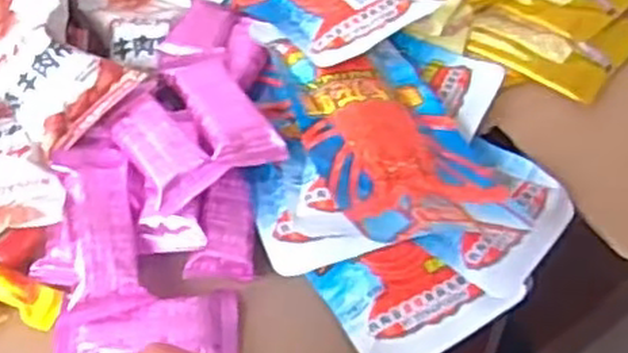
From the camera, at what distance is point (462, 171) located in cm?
48.3

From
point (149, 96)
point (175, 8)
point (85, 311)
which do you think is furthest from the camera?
point (175, 8)

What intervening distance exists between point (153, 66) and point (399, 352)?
0.750 ft

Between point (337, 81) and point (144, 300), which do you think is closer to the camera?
point (144, 300)

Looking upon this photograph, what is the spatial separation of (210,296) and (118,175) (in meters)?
0.085

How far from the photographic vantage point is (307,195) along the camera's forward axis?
0.470 meters

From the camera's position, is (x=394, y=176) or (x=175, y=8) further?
(x=175, y=8)

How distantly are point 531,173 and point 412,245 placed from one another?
0.313 feet

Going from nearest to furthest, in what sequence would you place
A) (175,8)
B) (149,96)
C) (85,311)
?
(85,311), (149,96), (175,8)

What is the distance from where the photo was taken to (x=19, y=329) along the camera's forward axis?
44.0cm

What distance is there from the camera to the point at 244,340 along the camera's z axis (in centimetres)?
45.7

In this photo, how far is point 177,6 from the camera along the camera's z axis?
1.860ft

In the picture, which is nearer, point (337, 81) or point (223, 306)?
point (223, 306)

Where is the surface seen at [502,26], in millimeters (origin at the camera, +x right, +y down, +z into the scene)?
(133, -107, 595)

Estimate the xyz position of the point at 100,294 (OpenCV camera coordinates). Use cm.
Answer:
(-11.2, 6.2, 42.8)

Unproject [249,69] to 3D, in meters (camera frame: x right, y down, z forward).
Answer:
(-0.042, -0.069, 0.527)

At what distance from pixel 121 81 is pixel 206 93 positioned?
2.03 inches

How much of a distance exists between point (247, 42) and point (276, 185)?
0.110 meters

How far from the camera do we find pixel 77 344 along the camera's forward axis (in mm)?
426

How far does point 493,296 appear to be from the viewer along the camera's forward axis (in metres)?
0.461

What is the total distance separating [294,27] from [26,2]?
0.571 ft

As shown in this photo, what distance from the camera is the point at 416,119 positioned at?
50.9 centimetres

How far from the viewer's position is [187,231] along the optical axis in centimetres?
45.4
